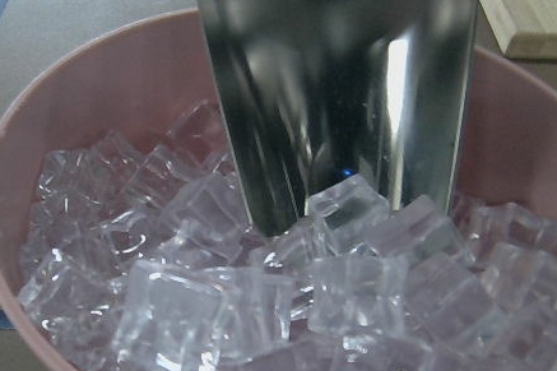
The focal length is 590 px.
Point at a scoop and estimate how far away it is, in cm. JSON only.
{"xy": [342, 61], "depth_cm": 21.4}
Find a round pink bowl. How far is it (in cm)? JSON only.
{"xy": [529, 144], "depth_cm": 22.0}
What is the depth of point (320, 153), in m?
0.22
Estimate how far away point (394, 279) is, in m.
0.18
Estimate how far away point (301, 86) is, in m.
0.22
